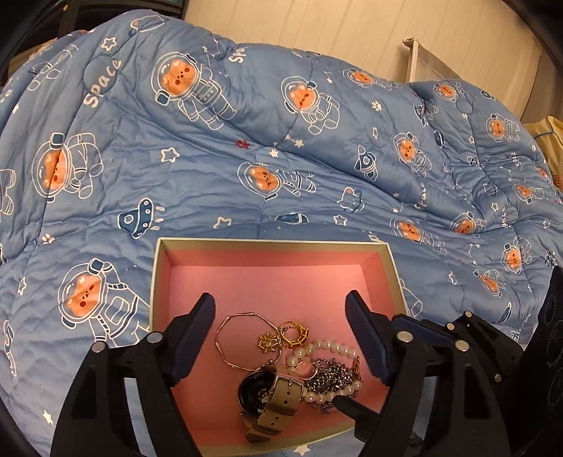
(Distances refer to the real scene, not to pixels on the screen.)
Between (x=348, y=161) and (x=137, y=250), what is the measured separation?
0.329m

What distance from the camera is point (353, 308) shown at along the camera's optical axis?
0.101 meters

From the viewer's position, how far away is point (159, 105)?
0.208 m

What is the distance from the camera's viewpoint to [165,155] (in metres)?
0.239

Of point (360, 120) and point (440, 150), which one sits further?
point (440, 150)

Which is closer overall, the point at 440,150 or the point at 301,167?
the point at 301,167

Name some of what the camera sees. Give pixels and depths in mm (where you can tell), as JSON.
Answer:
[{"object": "pink-lined open box", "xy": [267, 277], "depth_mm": 192}, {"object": "beige strap", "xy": [277, 390], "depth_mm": 99}, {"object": "pearl bracelet", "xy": [327, 346]}, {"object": "gold star brooch", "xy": [269, 341], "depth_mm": 162}, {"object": "thin rose-gold bangle", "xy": [225, 343]}, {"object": "blue space-print quilt", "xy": [246, 158], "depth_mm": 303}]

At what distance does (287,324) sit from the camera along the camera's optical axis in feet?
0.573

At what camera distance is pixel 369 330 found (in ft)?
0.264

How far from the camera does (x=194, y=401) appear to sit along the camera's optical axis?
12.0cm

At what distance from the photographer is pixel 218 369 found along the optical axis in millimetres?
141

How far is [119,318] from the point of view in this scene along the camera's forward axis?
136 mm

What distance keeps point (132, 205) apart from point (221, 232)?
0.117 metres

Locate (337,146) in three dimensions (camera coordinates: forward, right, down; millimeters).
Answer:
(317, 91, -145)

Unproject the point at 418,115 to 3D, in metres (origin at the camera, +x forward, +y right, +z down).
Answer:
(0.355, 0.310, -0.274)

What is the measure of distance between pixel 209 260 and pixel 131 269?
0.279 ft

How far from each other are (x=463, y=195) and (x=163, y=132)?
632mm

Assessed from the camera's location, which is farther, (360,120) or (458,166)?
(458,166)
